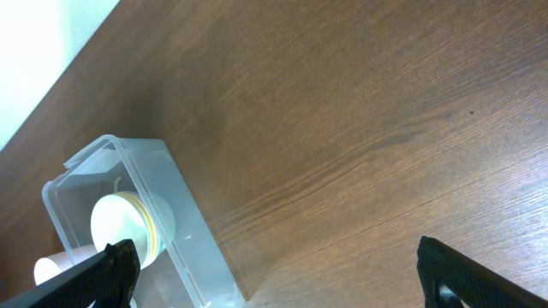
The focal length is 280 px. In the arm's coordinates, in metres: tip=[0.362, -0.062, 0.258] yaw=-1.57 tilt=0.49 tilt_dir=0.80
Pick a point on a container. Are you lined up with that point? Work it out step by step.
Container: at (139, 157)
Going straight down, the gripper lands at: (350, 162)
Offset right in the image ≈ -0.268 m
Offset up in the image ≈ 0.002 m
Image right, in the arm's axes = (cos(yaw), sin(yaw)) = (cos(-1.57), sin(-1.57)) = (0.001, -1.000)
Image up, in the arm's axes = (-sin(yaw), cos(yaw)) = (1.000, 0.001)
Move = offset right × image right + offset up × image up = -0.268 × (0.001, -1.000) + 0.002 × (1.000, 0.001) = (0.002, 0.268) m
Target = tip + move = (0.362, -0.062) + (0.002, 0.268) = (0.364, 0.206) m
Distance to move = √(0.002² + 0.268²) = 0.268 m
Lined up (within 0.02 m)? 0.268 ≥ 0.02, so no
